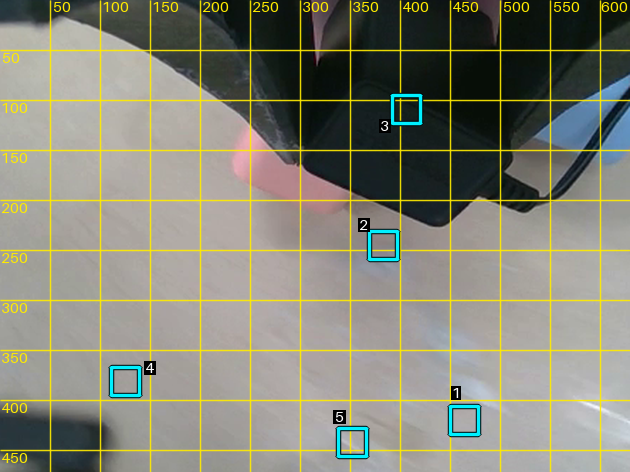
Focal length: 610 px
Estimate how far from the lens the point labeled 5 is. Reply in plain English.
The range from the camera to the point labeled 5 is 208 mm.
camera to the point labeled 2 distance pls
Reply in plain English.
From where the picture was taken, the point labeled 2 is about 217 mm away.
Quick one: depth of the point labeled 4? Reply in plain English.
Measured from the camera, the point labeled 4 is 240 mm away.
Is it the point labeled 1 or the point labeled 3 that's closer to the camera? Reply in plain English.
Of the point labeled 1 and the point labeled 3, the lower depth value goes to the point labeled 3.
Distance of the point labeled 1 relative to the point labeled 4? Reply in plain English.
Between the point labeled 4 and the point labeled 1, the distance is 130 mm.
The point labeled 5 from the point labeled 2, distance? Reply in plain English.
The segment joining the point labeled 5 and the point labeled 2 has a length of 69 mm.
